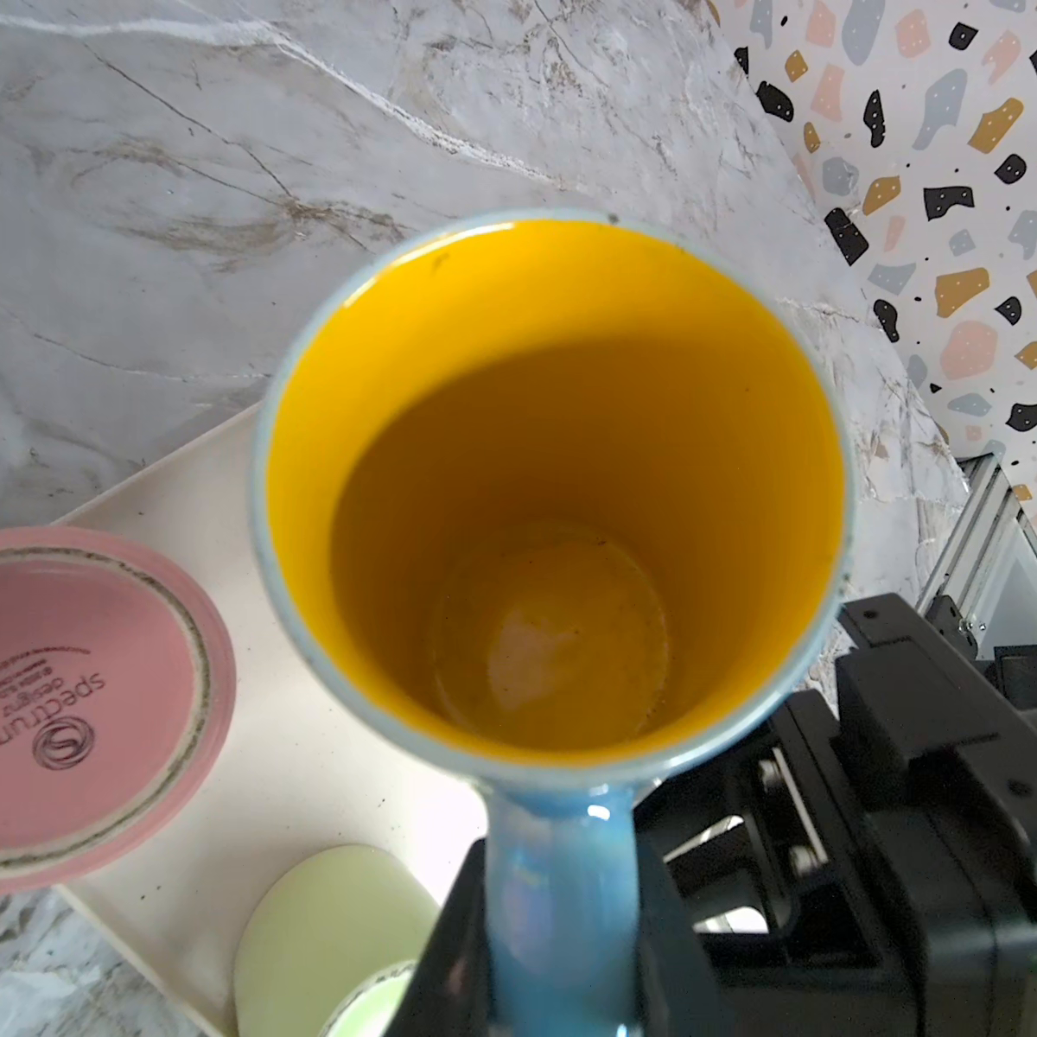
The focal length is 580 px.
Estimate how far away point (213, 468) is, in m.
0.276
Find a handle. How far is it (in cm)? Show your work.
Pixel: (562, 876)
Endpoints: (487, 912), (638, 911)
Size in the image = sqrt((638 - 487)**2 + (912 - 911)**2) = 151 px
Actual size ~ 1.9 cm
Distance from the camera = focal length * actual size / size in the image = 580 * 1.9 / 151 = 7.3 cm
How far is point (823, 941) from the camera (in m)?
0.100
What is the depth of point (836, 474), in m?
0.082
